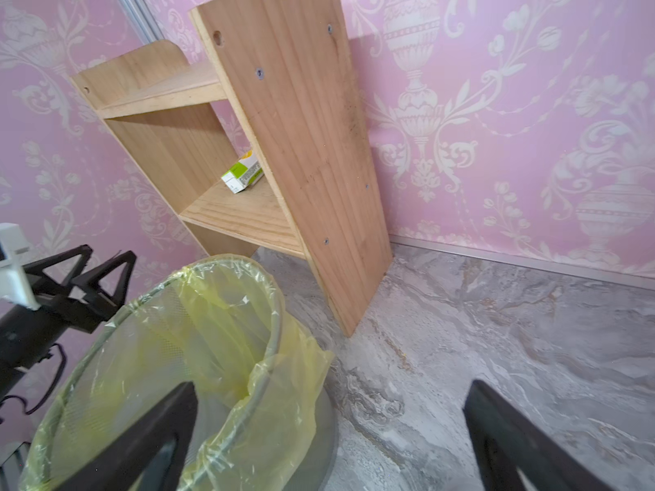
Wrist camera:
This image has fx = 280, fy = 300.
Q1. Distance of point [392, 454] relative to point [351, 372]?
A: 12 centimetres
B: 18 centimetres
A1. A

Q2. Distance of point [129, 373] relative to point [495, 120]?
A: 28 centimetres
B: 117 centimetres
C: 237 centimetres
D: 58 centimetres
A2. D

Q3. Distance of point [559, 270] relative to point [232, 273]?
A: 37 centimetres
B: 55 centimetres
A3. B

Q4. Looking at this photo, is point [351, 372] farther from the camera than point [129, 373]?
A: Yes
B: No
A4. A

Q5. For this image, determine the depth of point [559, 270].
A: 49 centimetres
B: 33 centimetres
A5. A

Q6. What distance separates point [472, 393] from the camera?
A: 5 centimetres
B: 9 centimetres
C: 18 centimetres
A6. B

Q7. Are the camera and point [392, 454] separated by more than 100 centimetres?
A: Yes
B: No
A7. B

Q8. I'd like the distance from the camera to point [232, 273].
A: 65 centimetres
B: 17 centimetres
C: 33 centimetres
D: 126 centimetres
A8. C

